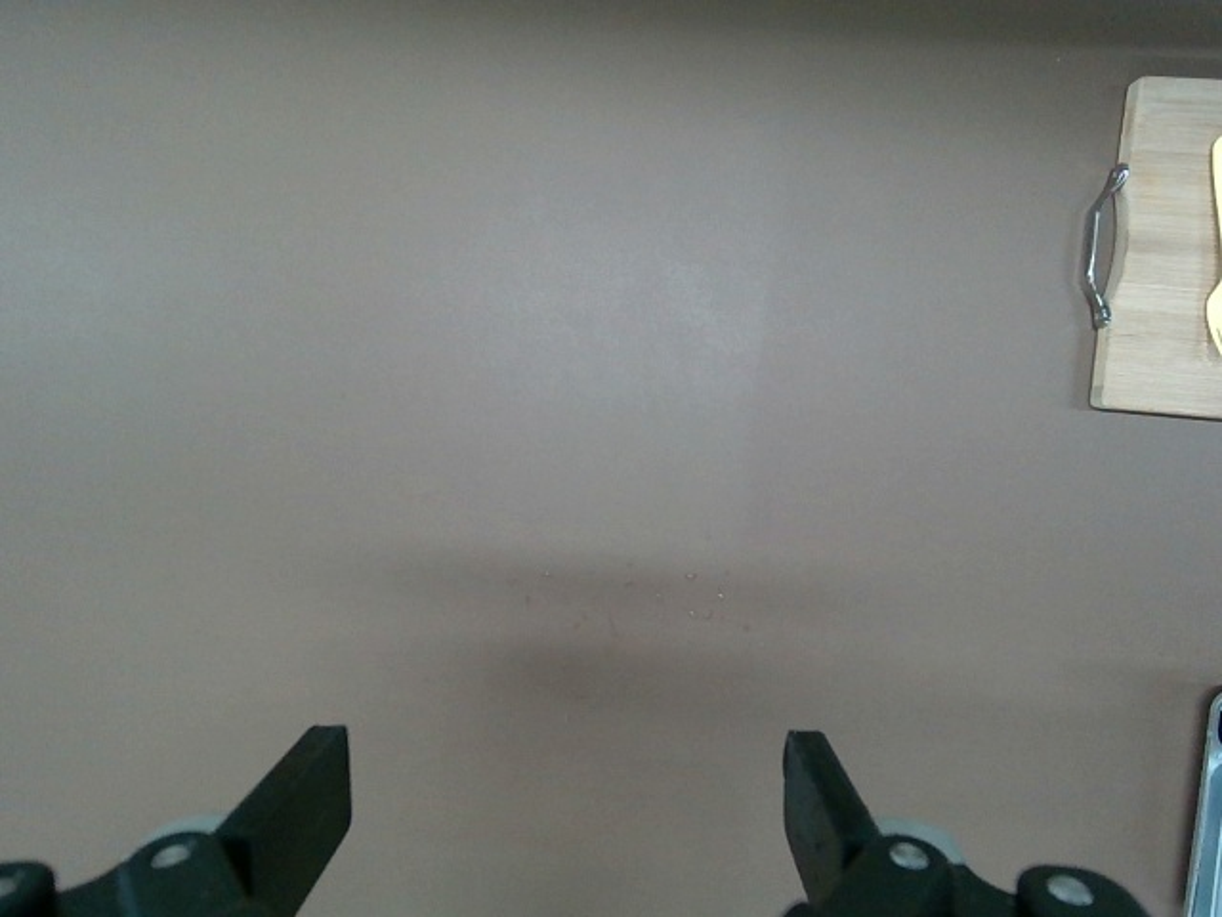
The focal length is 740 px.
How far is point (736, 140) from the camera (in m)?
0.548
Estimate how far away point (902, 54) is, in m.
0.539
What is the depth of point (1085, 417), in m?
0.554
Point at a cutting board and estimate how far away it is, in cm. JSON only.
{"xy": [1156, 354], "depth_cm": 53.8}
